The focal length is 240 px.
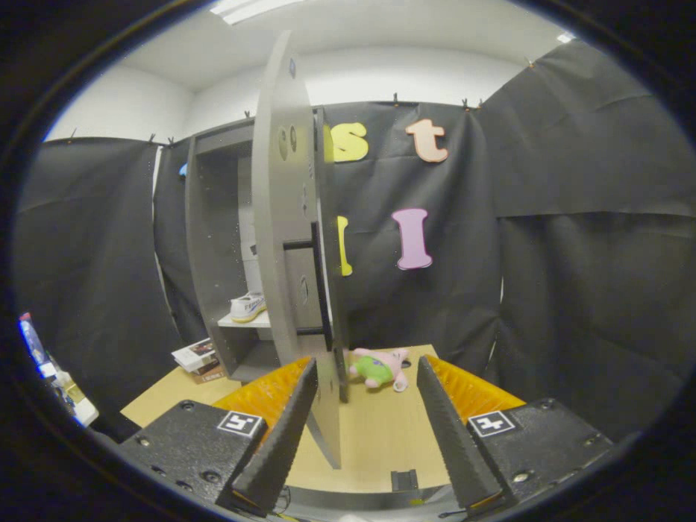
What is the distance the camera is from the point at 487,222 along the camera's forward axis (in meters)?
1.036

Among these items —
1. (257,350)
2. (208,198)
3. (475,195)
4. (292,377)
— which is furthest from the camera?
(475,195)

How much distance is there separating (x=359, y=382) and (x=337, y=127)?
4.183ft

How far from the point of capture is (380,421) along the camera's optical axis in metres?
0.528

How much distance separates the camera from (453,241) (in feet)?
3.555

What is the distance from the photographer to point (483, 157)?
993mm

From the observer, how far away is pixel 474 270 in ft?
3.549

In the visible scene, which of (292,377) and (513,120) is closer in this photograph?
(292,377)

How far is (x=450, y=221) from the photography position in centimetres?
107.9

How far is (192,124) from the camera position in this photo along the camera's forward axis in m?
1.138

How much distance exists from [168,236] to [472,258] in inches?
63.23

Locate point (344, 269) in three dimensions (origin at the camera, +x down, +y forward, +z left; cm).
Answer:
(4.5, 112.6, 1.8)

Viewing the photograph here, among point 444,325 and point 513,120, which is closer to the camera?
point 513,120

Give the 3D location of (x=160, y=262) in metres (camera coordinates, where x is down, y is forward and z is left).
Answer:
(-0.010, 1.089, 1.066)

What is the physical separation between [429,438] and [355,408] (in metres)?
0.255

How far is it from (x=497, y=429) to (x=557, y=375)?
1049mm

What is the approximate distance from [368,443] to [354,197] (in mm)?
1066

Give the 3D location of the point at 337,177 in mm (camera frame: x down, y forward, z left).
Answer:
(-438, 1064, 52)

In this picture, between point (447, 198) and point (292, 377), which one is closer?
point (292, 377)

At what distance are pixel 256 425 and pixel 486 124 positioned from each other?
142.1 centimetres

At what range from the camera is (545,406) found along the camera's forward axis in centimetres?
5.6

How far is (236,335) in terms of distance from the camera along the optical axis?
2.388 ft

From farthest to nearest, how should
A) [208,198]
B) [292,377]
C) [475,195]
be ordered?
[475,195], [208,198], [292,377]
